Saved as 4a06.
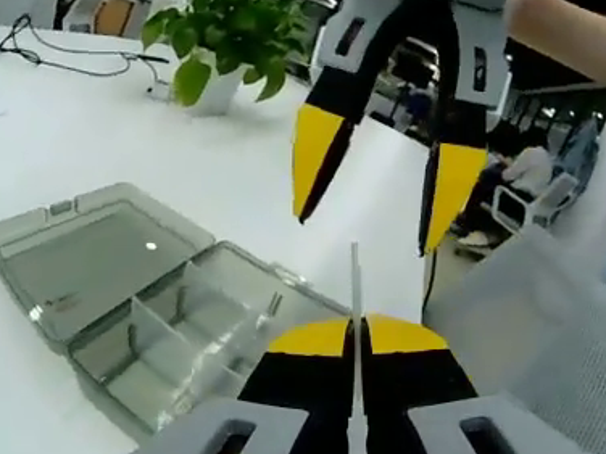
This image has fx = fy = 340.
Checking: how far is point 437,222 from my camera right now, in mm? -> around 129mm
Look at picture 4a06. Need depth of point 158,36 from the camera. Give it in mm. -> around 515mm
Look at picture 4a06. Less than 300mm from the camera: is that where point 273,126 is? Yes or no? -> no
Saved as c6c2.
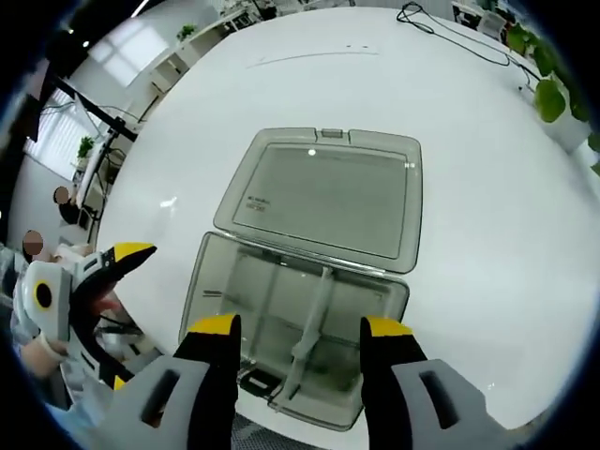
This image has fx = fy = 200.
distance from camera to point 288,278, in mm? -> around 170mm
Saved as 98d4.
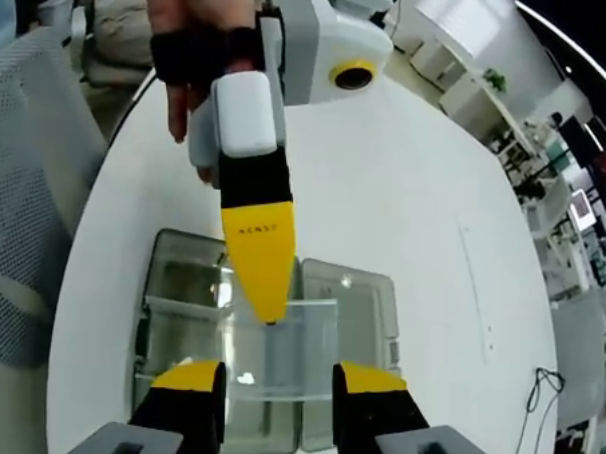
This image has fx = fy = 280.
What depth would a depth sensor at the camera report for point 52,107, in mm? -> around 156mm
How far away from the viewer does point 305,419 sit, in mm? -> around 183mm
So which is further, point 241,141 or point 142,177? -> point 142,177
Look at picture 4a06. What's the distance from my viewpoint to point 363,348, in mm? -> around 100mm
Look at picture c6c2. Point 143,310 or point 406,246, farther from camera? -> point 143,310
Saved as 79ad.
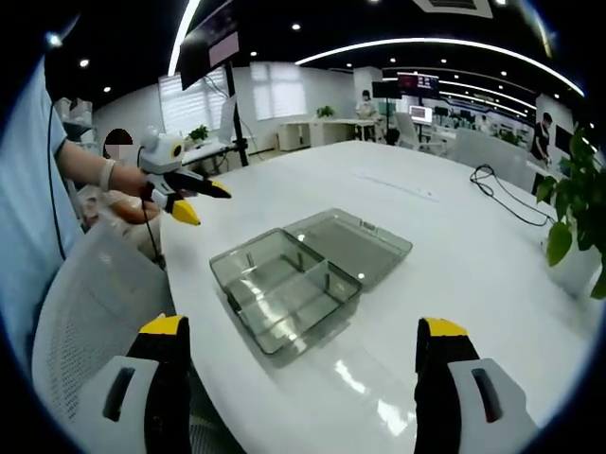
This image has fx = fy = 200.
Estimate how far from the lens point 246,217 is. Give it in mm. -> around 430mm
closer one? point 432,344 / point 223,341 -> point 432,344
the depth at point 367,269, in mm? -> around 235mm
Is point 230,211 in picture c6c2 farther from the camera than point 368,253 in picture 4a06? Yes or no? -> no
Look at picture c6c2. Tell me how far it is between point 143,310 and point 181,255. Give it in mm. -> around 138mm
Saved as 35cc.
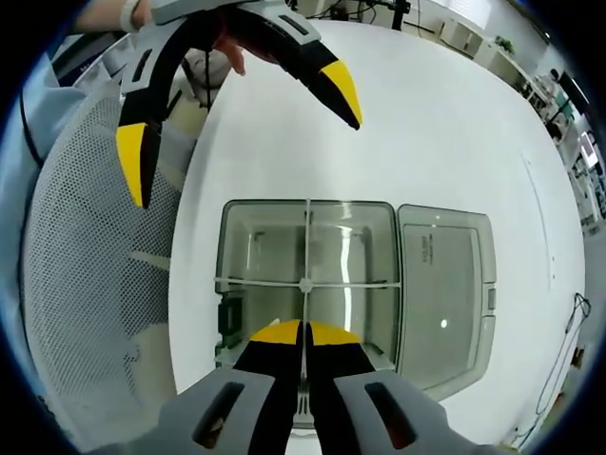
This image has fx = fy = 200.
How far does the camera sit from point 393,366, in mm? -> around 95mm
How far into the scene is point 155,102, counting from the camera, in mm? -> around 74mm
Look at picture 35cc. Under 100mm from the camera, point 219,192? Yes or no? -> no
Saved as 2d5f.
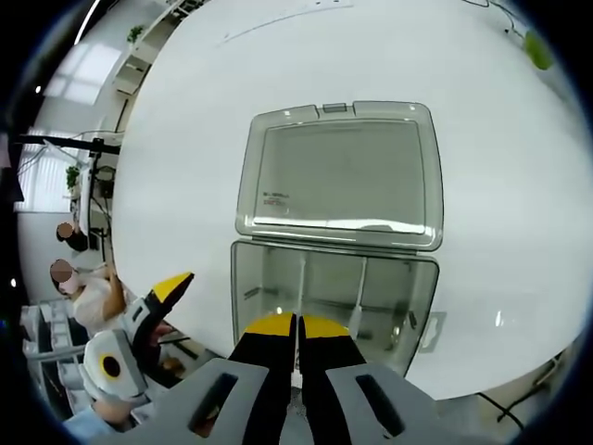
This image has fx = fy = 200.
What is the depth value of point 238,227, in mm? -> around 163mm
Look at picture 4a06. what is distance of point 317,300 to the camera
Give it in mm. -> around 251mm
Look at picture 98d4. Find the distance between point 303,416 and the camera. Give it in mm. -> around 185mm
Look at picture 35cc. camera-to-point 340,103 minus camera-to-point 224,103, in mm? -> around -113mm
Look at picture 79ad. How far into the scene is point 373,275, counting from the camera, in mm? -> around 224mm
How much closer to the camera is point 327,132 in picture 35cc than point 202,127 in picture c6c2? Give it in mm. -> 94mm
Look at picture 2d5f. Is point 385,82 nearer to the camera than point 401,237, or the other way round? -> point 401,237
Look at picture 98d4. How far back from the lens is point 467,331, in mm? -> around 368mm
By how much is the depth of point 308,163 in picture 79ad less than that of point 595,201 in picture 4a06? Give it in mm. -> 1089mm
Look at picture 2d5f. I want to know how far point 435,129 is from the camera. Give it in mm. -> around 133mm
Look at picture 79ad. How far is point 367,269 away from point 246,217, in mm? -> around 293mm
